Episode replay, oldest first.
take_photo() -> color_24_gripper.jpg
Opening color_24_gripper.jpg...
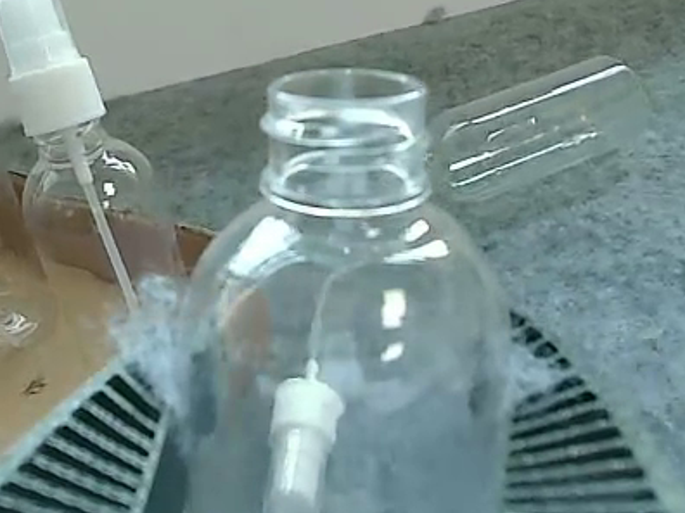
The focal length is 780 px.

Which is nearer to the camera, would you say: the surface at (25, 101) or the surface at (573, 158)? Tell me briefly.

Should be the surface at (25, 101).

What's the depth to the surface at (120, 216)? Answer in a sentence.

It's 22.4 centimeters away.

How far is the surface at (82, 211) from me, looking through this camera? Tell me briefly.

Looks like 22.0 centimeters.

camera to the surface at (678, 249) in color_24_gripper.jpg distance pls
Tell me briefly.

Somewhere near 30.3 centimeters.

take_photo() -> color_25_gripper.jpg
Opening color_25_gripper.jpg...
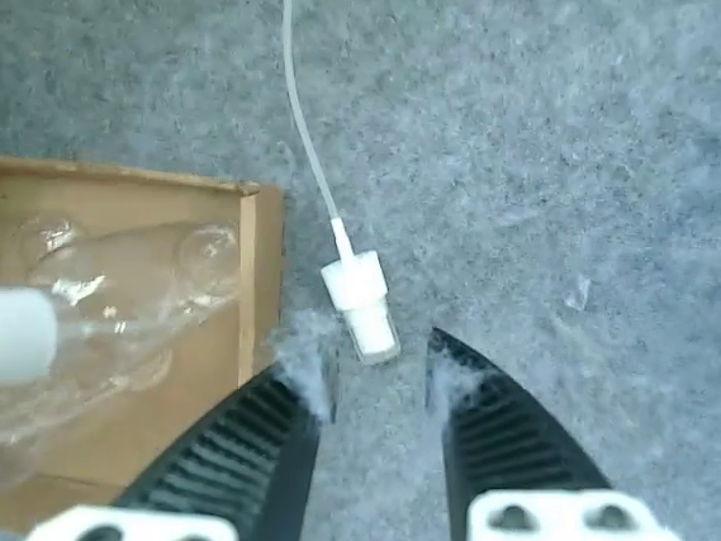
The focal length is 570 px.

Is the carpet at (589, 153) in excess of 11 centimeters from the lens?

Yes.

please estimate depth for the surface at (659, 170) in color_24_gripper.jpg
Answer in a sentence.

I'd estimate 34.3 centimeters.

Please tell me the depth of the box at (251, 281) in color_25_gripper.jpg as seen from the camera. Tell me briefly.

Close to 20.2 centimeters.

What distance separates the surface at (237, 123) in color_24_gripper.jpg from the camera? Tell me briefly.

42.0 centimeters, roughly.

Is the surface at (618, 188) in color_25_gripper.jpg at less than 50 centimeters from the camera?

Yes.

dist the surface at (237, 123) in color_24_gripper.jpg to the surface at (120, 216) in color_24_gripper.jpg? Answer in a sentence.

They're about 20.6 centimeters apart.

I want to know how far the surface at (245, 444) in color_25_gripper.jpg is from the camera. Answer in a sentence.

It's 9.8 centimeters away.

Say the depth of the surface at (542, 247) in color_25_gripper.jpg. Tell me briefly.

Close to 22.2 centimeters.

